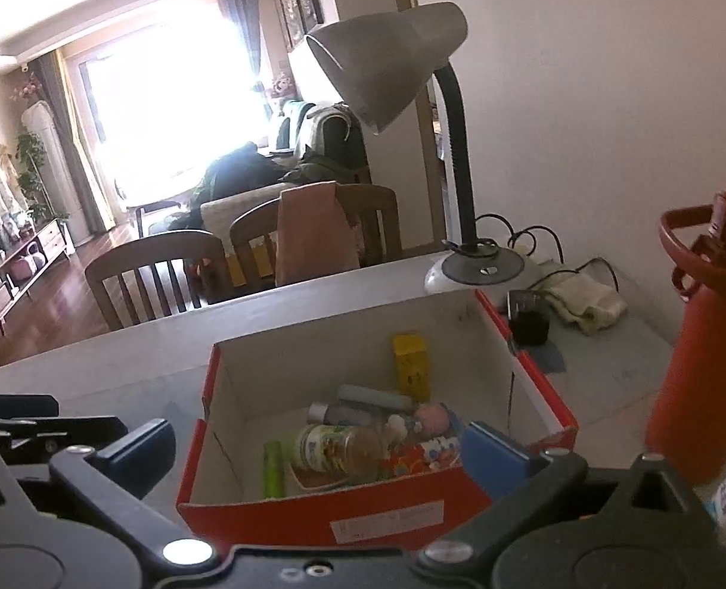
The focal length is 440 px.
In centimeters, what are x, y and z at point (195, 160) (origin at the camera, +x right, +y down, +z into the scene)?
(-167.9, -139.5, 419.2)

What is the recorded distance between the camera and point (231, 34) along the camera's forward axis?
391.0 centimetres

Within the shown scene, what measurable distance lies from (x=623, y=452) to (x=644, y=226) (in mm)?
333

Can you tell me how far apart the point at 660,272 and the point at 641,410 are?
0.230 metres

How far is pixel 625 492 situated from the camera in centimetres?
6.7

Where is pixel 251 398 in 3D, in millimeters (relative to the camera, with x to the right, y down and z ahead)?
(-116, 109, 451)

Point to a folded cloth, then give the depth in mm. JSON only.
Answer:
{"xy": [583, 301], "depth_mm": 542}

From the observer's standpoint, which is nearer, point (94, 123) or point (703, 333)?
point (703, 333)

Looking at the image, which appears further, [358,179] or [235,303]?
[358,179]

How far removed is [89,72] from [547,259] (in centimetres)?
494.8

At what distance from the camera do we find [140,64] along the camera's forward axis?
150.43 inches

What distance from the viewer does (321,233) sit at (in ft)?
3.737

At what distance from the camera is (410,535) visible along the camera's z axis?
28.1cm

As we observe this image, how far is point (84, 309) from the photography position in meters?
2.792

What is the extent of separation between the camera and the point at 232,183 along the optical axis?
2.157 m

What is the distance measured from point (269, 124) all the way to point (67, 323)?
2.827 m

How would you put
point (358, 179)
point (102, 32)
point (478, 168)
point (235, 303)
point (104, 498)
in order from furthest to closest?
point (102, 32) > point (358, 179) > point (478, 168) > point (235, 303) > point (104, 498)

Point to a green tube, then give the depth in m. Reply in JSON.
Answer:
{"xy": [273, 469], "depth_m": 0.381}

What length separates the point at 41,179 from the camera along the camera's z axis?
3.554 metres

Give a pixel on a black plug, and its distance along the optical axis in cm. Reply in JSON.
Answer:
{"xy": [530, 325], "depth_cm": 48.9}
